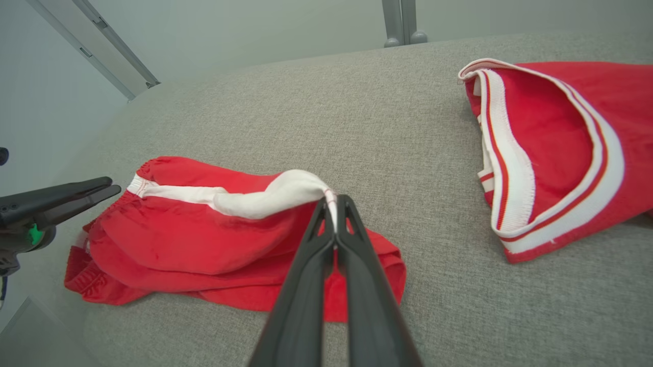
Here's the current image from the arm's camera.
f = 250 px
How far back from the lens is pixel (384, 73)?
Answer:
about 0.286 m
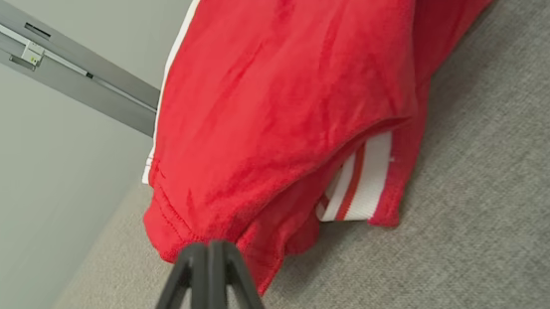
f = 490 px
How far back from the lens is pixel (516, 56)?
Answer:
about 0.183 m
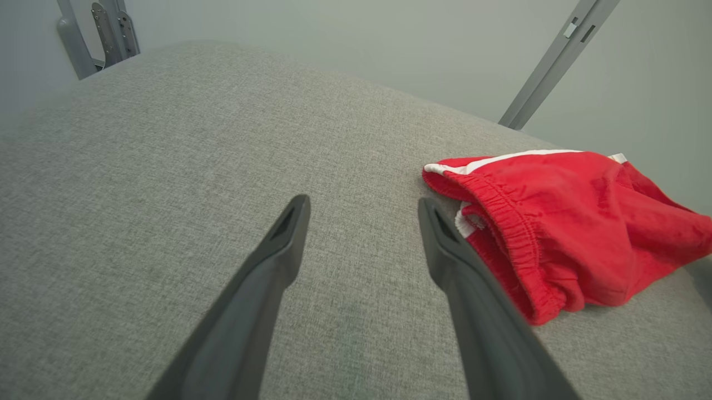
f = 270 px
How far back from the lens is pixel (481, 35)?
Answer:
about 0.519 m
